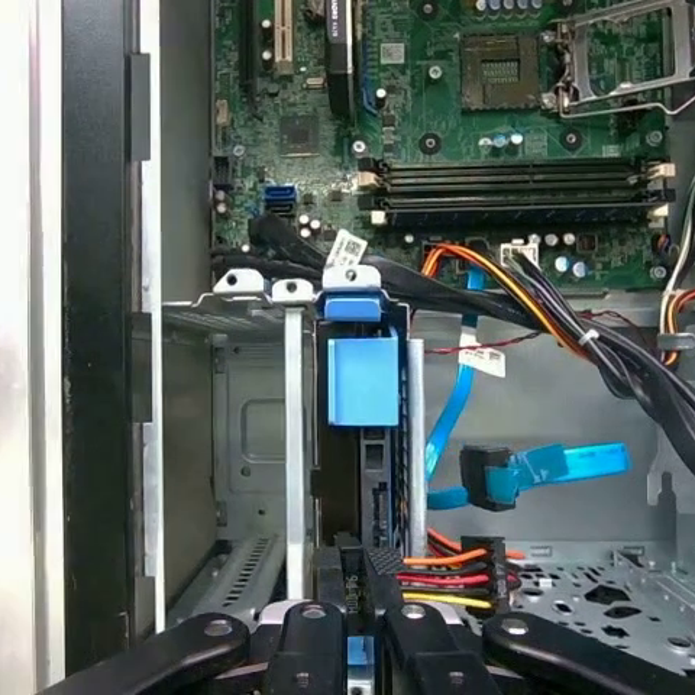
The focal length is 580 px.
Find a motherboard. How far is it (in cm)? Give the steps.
Pixel: (409, 123)
Edges: (215, 146), (666, 146)
Size in pixels = 666 − 215 = 451 px
Physical size ≈ 24.3 cm
Depth = focal length × physical size ÷ size in pixels = 580 × 24.3 ÷ 451 = 31.3 cm
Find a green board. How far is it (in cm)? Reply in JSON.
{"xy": [409, 42], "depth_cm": 31.5}
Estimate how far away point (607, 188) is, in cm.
29.7
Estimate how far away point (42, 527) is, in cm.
34.3
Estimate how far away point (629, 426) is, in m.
0.320
